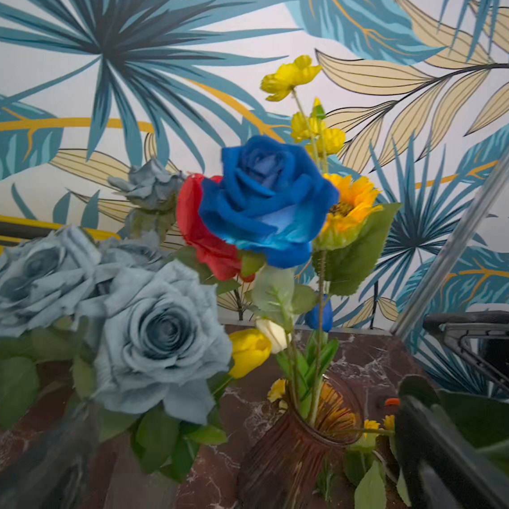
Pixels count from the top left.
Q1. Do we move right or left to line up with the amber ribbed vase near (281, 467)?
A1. Right.

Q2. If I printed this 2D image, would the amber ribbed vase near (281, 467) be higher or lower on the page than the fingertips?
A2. Lower.

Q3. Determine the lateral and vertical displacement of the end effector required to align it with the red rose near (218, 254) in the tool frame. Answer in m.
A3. 0.021 meters to the left, 0.026 meters down.

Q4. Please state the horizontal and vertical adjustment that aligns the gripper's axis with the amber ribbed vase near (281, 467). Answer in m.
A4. 0.044 meters to the right, 0.315 meters down.

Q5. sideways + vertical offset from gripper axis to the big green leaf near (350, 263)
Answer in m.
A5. 0.090 meters to the right, 0.047 meters down.

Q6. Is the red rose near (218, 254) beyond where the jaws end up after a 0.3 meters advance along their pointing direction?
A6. No.

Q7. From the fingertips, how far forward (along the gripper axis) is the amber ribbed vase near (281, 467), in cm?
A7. Approx. 15.0 centimeters.

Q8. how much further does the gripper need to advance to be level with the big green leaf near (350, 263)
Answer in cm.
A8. Approx. 16.1 centimeters.

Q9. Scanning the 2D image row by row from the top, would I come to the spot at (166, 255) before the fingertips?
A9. Yes.

